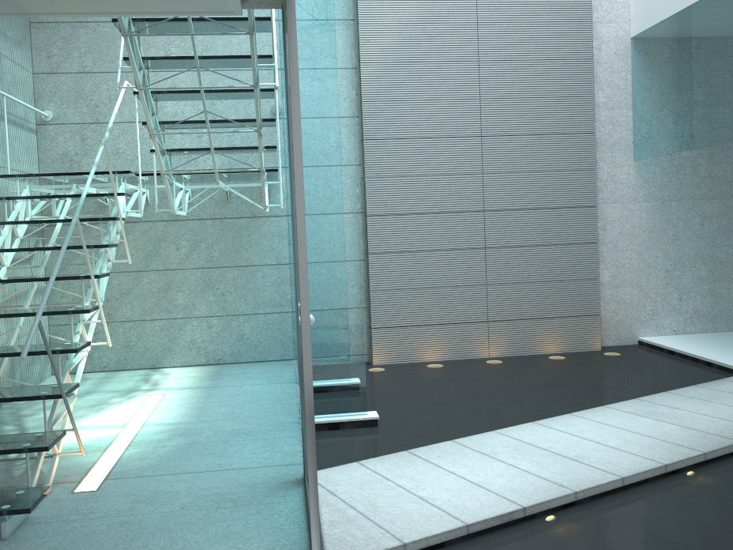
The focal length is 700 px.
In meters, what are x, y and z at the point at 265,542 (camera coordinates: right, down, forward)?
(-0.36, 0.94, 2.48)

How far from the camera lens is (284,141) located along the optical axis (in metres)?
4.94

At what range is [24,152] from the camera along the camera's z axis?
5.25 metres

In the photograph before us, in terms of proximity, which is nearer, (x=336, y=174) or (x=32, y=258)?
(x=336, y=174)

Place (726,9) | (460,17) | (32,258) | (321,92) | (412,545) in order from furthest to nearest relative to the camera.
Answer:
(460,17) > (32,258) > (726,9) > (321,92) > (412,545)

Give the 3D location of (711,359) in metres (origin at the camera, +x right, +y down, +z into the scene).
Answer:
(2.56, 0.63, 5.24)

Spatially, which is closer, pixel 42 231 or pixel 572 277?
pixel 42 231

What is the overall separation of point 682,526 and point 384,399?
2321mm

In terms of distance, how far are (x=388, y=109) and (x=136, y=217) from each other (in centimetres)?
224

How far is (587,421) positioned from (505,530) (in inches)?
52.3

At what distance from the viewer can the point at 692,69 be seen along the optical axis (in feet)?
17.2

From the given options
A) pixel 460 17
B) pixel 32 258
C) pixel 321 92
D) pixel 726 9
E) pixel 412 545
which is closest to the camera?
pixel 412 545

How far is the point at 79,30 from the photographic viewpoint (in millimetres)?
5536

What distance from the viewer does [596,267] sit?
6017mm

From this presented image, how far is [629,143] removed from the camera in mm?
6178

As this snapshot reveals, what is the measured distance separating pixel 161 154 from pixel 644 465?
11.5ft

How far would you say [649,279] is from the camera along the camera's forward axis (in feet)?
20.6

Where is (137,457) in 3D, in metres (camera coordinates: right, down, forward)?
(-1.14, 0.90, 3.49)

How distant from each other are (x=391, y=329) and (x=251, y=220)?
1472 millimetres

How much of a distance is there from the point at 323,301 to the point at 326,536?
67.0 inches

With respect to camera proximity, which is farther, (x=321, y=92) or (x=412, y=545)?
(x=321, y=92)

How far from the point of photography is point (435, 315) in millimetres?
5872

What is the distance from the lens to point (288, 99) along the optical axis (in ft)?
9.07
